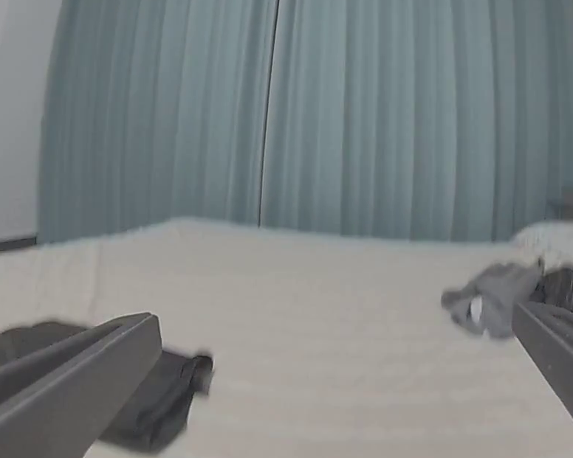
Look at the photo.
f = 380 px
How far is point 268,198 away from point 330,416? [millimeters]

1601

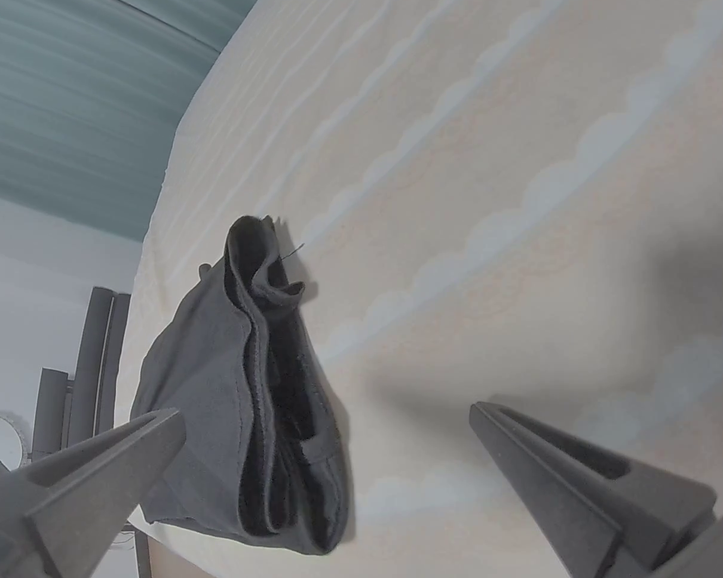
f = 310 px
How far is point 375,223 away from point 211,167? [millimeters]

389

